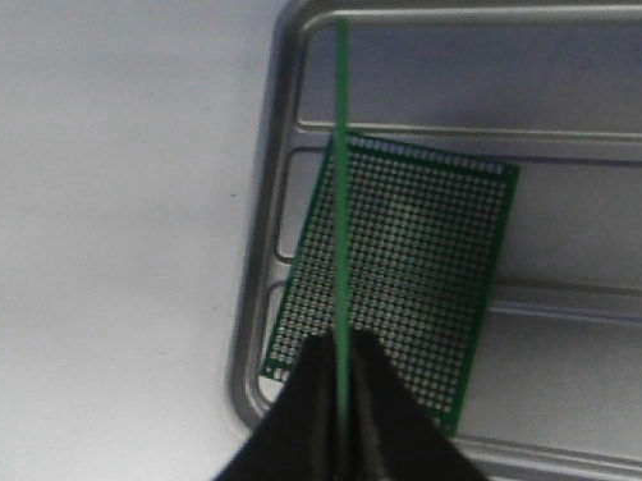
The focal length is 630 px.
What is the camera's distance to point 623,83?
0.616 feet

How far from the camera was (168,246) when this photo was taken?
0.22 metres

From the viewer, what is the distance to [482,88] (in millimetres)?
198

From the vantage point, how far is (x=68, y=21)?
0.24m

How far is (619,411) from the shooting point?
17.3cm

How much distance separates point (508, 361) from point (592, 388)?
23mm

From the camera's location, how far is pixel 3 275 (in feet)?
0.75

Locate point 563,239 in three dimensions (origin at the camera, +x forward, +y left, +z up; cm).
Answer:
(18.4, -7.1, 0.0)

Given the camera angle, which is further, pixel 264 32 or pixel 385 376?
pixel 264 32

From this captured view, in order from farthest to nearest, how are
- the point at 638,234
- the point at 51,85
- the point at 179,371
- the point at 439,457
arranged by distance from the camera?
the point at 51,85 → the point at 179,371 → the point at 638,234 → the point at 439,457

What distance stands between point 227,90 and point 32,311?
103mm

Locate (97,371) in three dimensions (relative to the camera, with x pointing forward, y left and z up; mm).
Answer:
(214, 74, -43)

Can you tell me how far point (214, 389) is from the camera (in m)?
0.20

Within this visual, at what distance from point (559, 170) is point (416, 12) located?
0.07 meters

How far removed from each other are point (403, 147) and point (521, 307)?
0.06 metres

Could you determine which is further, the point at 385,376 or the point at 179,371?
the point at 179,371

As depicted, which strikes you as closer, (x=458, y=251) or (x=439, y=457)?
(x=439, y=457)

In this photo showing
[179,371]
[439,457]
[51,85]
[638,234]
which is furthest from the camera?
[51,85]

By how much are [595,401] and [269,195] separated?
4.48 inches

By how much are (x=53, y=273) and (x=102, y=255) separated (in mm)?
20

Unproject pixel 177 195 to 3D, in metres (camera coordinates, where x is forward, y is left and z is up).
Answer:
(0.219, 0.050, 0.016)

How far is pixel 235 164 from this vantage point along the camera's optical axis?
8.50 inches

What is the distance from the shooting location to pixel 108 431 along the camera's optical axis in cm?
20.9
